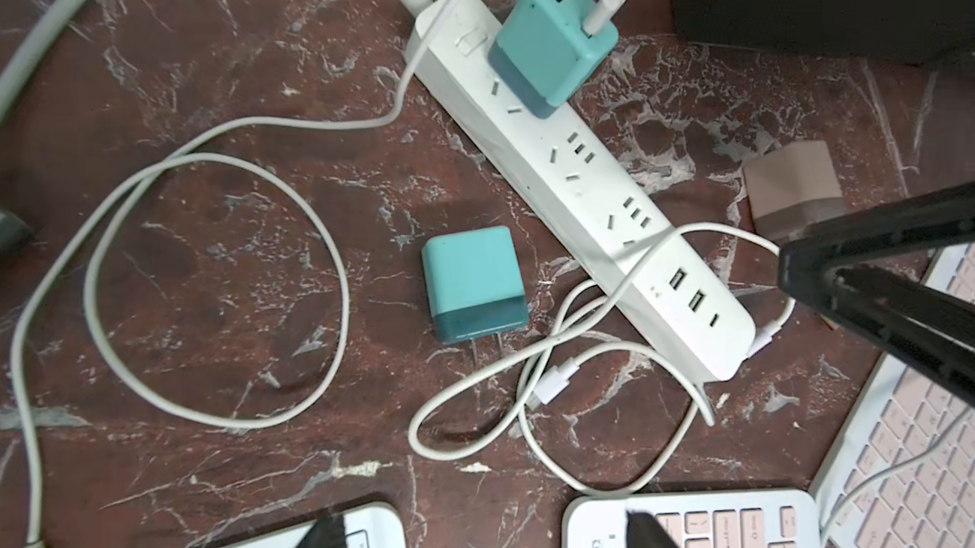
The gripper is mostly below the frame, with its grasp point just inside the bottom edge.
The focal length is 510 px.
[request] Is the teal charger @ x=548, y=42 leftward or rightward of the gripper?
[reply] right
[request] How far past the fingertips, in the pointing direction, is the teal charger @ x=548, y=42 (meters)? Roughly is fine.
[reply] 0.16
